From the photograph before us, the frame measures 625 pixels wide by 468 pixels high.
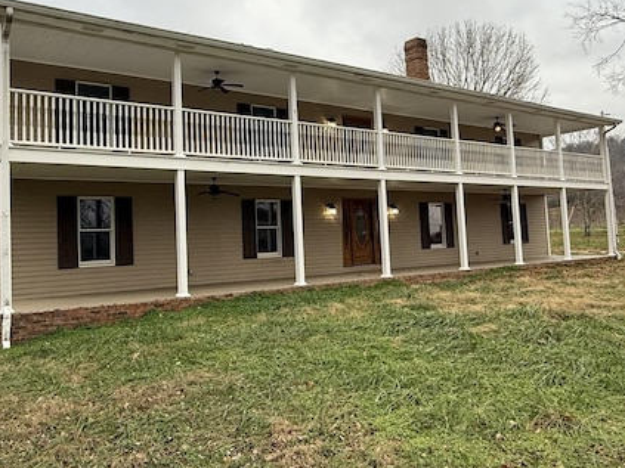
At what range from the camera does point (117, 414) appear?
4.73m

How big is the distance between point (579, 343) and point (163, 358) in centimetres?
463

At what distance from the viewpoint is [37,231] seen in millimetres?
10194

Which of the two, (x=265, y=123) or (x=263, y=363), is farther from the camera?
(x=265, y=123)

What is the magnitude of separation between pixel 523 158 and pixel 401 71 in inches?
748

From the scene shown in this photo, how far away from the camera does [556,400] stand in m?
4.50

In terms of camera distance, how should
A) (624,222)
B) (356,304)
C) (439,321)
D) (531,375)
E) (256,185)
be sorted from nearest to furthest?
(531,375), (439,321), (356,304), (256,185), (624,222)

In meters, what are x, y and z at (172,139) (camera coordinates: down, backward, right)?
(-1.76, -9.93, -2.60)

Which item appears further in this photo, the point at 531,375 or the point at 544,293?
the point at 544,293

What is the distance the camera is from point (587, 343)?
19.9ft

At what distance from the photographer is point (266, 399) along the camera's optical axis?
491cm

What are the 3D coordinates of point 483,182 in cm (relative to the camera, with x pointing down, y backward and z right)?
(-143, -1496, 464)

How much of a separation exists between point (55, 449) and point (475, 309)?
6.41 metres

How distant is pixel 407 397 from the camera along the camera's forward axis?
4.76 metres

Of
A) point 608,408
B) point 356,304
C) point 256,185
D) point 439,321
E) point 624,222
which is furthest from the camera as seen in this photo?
point 624,222

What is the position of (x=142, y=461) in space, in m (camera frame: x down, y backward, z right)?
(1.55, -3.83, -1.17)

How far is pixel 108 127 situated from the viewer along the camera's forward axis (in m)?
9.05

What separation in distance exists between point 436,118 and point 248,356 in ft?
40.5

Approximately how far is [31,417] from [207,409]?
1.54 meters

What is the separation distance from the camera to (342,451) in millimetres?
3821

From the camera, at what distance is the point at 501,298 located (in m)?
9.79

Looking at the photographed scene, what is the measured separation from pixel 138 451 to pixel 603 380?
12.7 ft

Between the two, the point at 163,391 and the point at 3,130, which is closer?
the point at 163,391
